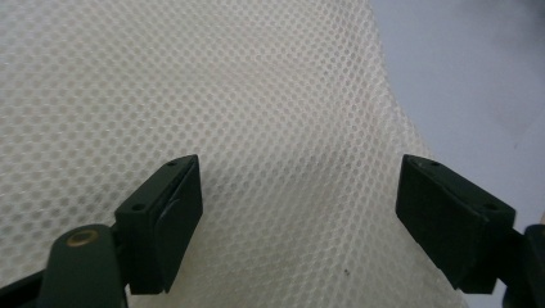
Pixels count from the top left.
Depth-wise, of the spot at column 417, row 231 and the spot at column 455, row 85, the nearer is the spot at column 417, row 231.
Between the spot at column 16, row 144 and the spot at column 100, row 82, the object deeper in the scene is the spot at column 100, row 82.
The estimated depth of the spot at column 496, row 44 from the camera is 0.25 meters.
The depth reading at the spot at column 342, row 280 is 0.13 meters.
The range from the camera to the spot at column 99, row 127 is 0.12 meters.
